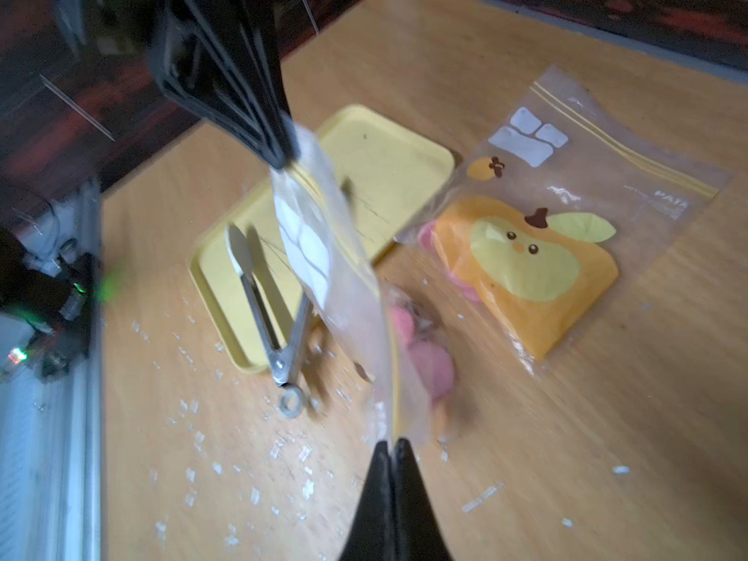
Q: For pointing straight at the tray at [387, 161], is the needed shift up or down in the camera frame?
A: Up
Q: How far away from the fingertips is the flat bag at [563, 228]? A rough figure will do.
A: Around 228 millimeters
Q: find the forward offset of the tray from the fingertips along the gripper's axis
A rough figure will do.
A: Around 343 millimeters
